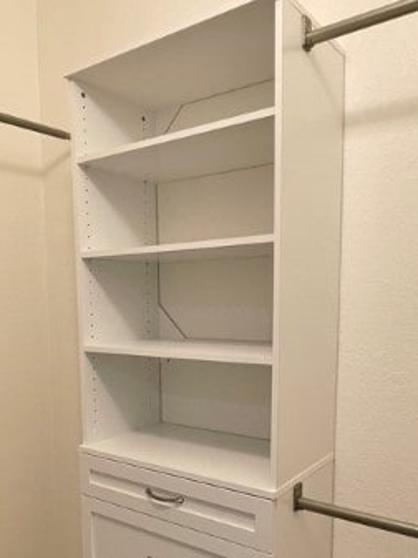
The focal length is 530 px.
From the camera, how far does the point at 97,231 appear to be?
5.38 feet

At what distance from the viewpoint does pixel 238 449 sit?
4.97 feet

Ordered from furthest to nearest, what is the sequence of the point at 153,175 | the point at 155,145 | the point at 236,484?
the point at 153,175 → the point at 155,145 → the point at 236,484

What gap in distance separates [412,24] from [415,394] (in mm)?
896

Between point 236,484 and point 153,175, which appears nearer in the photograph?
point 236,484

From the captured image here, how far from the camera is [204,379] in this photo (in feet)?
5.66

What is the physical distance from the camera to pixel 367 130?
58.7 inches

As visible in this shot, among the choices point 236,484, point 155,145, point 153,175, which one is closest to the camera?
point 236,484

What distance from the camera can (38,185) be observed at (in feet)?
7.24

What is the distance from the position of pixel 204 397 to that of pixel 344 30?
3.47ft

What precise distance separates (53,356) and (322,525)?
128 cm

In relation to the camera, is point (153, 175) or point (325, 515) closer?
point (325, 515)

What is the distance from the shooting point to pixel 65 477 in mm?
2105

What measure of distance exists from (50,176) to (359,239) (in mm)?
1288

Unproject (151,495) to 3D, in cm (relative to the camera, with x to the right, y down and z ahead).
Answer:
(-16, 59, 135)

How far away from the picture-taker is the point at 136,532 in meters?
1.39

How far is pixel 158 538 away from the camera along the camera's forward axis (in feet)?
4.43

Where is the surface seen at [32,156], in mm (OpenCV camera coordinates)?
(-715, -465, 2193)

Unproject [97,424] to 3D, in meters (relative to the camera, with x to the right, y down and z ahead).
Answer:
(-0.35, 0.46, 1.58)

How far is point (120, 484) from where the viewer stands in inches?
56.3

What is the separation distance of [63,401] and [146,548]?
35.6 inches

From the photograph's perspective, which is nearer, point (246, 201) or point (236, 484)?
point (236, 484)

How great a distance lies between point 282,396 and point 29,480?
1.36 meters
